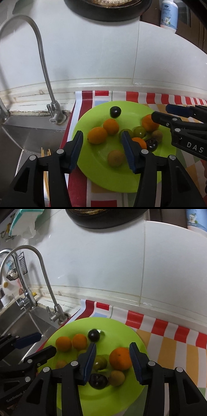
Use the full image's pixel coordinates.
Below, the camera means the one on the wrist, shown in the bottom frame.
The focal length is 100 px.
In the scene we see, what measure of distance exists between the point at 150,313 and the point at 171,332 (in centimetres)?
7.4

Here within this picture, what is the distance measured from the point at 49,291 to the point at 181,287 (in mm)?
324

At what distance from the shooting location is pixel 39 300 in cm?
44.3

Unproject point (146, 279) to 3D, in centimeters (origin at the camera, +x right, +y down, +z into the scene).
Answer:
(9.3, -7.5, 19.5)

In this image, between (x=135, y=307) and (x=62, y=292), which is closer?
(x=135, y=307)

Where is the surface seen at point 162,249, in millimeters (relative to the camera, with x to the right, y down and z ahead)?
(109, -126, 137)

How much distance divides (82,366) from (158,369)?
0.210 ft

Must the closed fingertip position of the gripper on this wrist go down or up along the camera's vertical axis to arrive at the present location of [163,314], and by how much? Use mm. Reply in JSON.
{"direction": "up", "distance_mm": 41}

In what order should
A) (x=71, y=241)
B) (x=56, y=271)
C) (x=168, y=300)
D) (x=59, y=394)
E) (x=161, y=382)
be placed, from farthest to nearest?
1. (x=56, y=271)
2. (x=71, y=241)
3. (x=168, y=300)
4. (x=59, y=394)
5. (x=161, y=382)

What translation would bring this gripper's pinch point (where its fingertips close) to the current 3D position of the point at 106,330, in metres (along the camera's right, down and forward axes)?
(-0.007, -0.004, 0.092)

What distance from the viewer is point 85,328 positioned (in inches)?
9.05

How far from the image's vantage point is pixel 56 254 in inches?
10.72

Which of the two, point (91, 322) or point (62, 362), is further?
point (91, 322)

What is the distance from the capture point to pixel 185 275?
5.43 inches

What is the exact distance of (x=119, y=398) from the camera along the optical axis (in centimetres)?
10.3

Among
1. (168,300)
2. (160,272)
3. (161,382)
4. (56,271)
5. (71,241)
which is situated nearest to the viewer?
(161,382)

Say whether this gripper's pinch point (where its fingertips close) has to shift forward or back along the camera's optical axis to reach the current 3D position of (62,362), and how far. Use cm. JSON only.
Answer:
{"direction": "forward", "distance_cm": 2.3}

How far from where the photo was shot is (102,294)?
280mm

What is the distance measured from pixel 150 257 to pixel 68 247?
0.753ft

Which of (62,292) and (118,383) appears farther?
(62,292)

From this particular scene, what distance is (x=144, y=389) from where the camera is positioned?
117mm

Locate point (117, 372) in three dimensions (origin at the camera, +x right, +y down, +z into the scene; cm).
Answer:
(2.0, 9.1, 12.8)

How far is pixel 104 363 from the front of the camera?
147 mm

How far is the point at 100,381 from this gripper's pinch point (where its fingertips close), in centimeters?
6.0

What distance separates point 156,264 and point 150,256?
0.79 inches

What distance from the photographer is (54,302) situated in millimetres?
262

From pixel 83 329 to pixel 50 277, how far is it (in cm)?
30.4
